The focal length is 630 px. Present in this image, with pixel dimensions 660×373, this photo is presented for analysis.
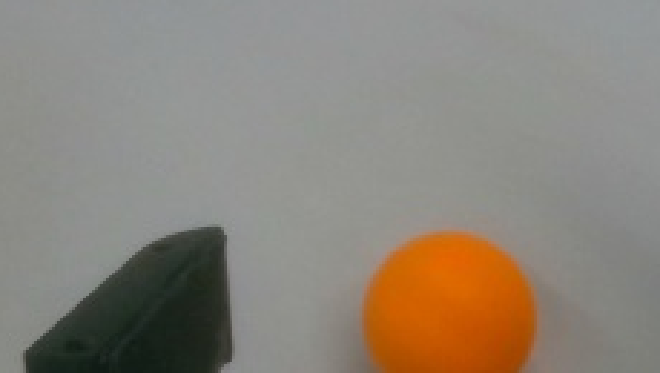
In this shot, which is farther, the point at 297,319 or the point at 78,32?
the point at 78,32

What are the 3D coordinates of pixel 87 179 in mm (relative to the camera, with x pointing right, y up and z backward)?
(-77, 2, -211)

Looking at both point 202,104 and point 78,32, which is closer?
point 202,104

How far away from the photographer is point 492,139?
0.205 meters

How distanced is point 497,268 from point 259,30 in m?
0.150

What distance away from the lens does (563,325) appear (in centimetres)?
16.4

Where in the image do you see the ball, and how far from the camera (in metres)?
(451, 319), 0.131 metres

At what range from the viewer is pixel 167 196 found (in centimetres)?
20.4

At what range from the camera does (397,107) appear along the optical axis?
0.714 feet

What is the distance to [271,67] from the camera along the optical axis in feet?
0.770

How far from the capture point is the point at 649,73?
0.216 m

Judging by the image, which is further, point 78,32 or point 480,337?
point 78,32

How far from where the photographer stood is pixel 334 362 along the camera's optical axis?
16.5 cm

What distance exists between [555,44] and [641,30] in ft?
0.117

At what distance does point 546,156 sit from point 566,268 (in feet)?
0.137

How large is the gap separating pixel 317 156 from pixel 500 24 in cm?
9.3

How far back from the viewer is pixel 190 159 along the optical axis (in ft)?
0.695

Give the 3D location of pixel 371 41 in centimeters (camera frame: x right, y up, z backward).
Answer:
(1.6, 5.5, -23.9)
